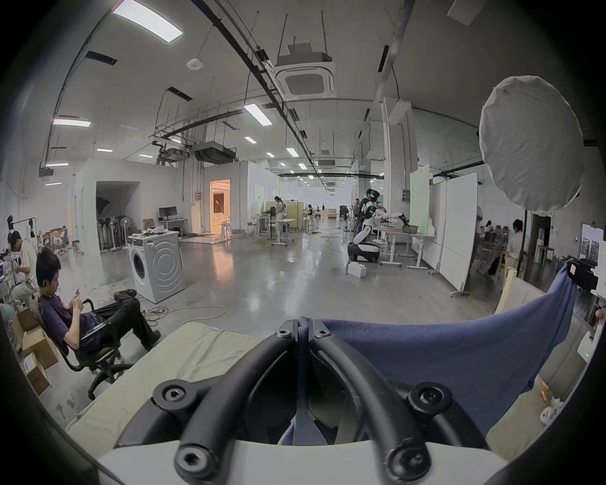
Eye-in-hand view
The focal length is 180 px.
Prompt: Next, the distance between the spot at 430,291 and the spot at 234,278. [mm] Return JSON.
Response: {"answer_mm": 3155}

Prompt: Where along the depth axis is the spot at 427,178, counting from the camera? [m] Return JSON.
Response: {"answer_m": 2.939}

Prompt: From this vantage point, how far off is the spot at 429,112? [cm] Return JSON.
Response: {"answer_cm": 442.9}

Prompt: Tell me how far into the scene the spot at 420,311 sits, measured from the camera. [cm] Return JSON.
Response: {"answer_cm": 176.0}

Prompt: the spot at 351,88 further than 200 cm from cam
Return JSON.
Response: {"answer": true}

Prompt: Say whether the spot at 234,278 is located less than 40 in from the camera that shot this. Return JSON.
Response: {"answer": false}

